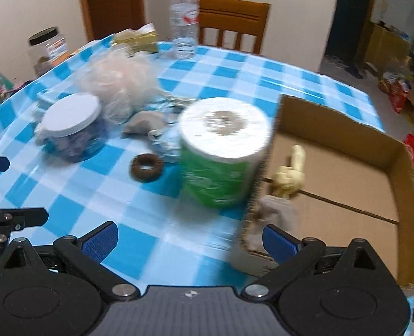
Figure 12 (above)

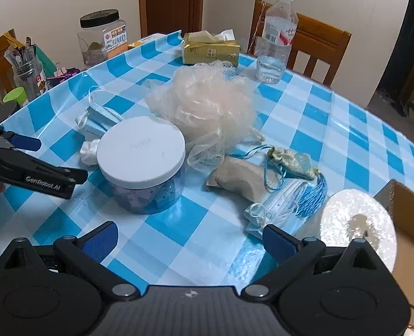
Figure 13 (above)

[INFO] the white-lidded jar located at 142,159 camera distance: 0.224 m.
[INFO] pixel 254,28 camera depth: 0.770 m.
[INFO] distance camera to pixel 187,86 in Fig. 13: 0.258 m.
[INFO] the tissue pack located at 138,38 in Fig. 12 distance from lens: 0.537 m.
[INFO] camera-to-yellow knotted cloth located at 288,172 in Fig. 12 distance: 0.270 m.
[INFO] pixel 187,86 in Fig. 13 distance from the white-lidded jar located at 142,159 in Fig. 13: 0.104 m.
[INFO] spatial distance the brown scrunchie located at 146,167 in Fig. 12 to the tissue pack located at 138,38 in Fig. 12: 0.438 m.
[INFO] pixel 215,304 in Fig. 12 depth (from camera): 0.048 m.
